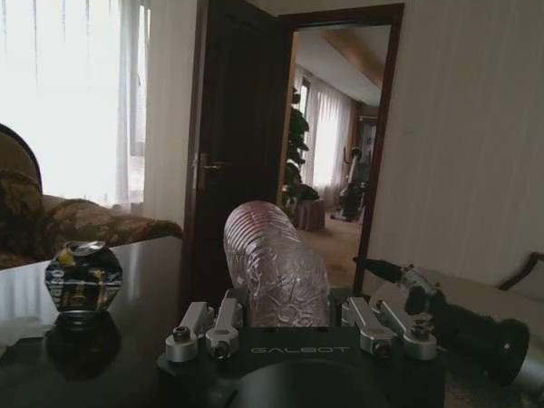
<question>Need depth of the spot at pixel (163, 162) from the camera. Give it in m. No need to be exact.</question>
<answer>2.4 meters</answer>
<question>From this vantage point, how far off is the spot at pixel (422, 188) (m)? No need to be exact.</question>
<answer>2.2 meters</answer>
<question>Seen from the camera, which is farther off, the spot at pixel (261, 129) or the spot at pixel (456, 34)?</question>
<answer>the spot at pixel (261, 129)</answer>
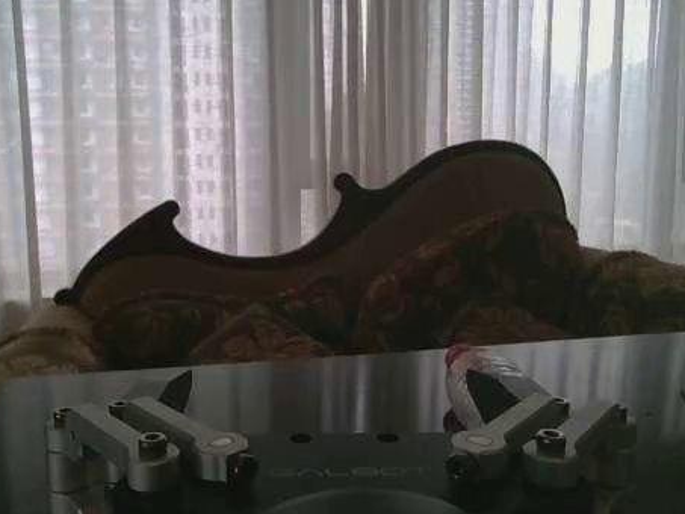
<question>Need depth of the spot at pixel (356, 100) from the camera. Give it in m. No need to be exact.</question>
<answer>2.5 meters</answer>
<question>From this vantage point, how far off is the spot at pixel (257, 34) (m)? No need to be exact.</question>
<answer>2.3 meters</answer>
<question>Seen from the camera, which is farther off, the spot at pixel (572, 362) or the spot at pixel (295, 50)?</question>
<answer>the spot at pixel (295, 50)</answer>
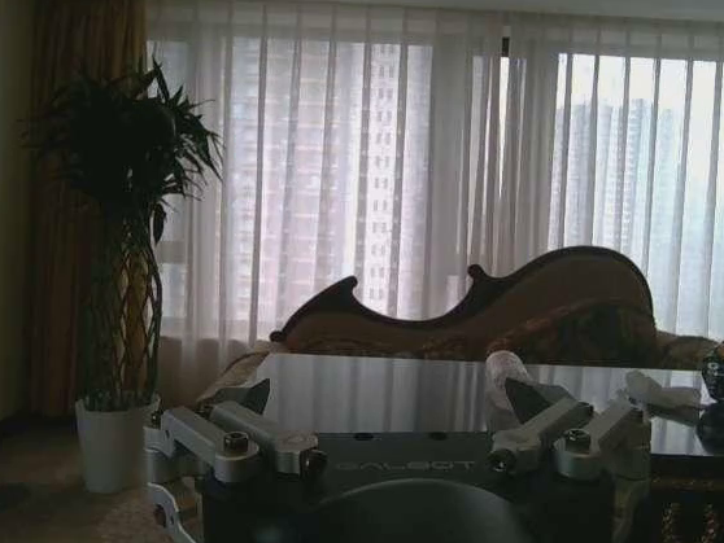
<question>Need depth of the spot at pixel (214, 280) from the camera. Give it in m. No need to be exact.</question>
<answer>2.8 meters</answer>
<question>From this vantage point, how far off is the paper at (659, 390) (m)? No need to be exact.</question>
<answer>0.8 meters</answer>
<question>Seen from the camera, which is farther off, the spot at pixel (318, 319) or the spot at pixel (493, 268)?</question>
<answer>the spot at pixel (493, 268)</answer>
